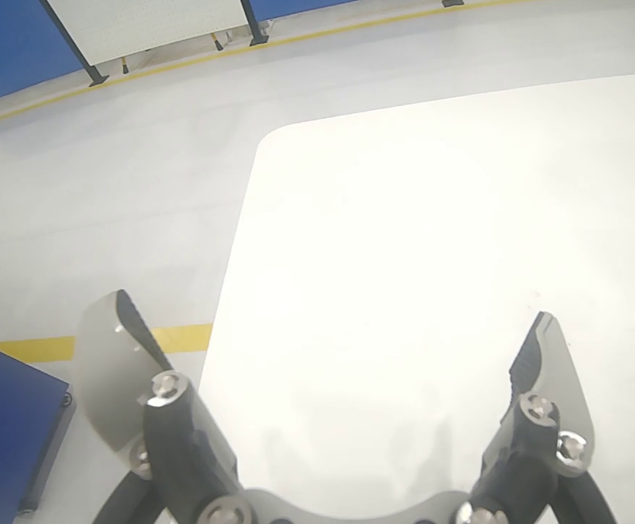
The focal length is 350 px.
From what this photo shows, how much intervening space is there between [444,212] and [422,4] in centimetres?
311.2

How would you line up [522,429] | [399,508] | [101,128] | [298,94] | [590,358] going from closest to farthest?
[522,429], [399,508], [590,358], [298,94], [101,128]

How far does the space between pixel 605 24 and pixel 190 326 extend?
9.447ft

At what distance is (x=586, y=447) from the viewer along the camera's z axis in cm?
6.3

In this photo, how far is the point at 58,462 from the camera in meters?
1.082

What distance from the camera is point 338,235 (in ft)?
1.267

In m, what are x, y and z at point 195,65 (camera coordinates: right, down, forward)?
(-1.004, -1.618, 3.089)

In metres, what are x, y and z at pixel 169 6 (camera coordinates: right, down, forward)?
(-1.182, -2.030, 2.973)

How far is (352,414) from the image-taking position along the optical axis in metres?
0.257

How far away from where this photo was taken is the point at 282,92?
2.365 m

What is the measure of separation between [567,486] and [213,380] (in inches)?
11.50

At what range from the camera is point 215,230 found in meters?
1.658

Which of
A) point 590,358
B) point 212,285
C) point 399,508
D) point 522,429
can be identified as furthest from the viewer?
point 212,285

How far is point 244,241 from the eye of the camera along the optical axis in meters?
0.418

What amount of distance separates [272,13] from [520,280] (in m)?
3.363

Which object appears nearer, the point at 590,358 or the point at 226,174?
the point at 590,358

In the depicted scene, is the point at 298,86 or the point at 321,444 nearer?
the point at 321,444

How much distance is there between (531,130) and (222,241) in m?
1.361

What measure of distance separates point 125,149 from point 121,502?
273.5 centimetres

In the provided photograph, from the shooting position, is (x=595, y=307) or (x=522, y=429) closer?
(x=522, y=429)

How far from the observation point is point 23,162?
2728mm

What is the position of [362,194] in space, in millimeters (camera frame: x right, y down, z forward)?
(55, -80, 421)

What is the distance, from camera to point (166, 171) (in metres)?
2.091
